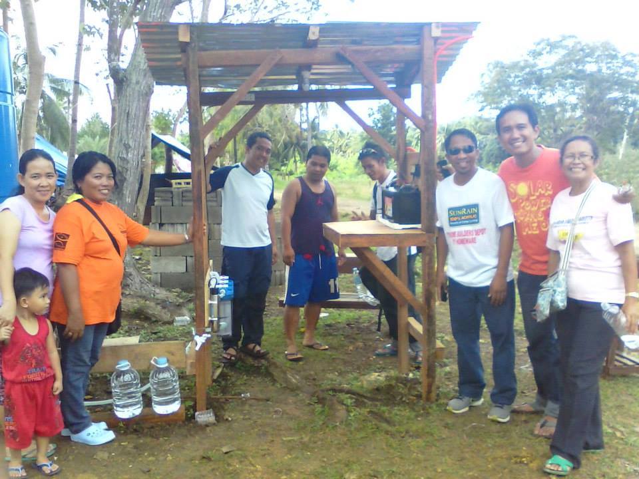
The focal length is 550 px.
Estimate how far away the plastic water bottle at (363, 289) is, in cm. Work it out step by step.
Opposite edges: (353, 268), (376, 306)
True size ≈ 44.9 cm
Apparent size = √((376 − 353)² + (306 − 268)²) = 44 px
Distance = focal length × true size / apparent size = 550 × 44.9 / 44 = 561.2 cm
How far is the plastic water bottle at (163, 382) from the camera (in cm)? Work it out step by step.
Opposite edges: (162, 356), (167, 415)
True size ≈ 36.6 cm
Apparent size = √((167 − 162)² + (415 − 356)²) = 59 px
Distance = focal length × true size / apparent size = 550 × 36.6 / 59 = 341.2 cm
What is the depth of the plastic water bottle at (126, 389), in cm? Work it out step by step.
Opposite edges: (124, 359), (128, 419)
True size ≈ 36.7 cm
Apparent size = √((128 − 124)² + (419 − 359)²) = 60 px
Distance = focal length × true size / apparent size = 550 × 36.7 / 60 = 336.4 cm
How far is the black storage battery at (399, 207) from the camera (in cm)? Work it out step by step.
Opposite edges: (404, 184), (403, 225)
True size ≈ 27.6 cm
Apparent size = √((404 − 403)² + (225 − 184)²) = 41 px
Distance = focal length × true size / apparent size = 550 × 27.6 / 41 = 370.2 cm
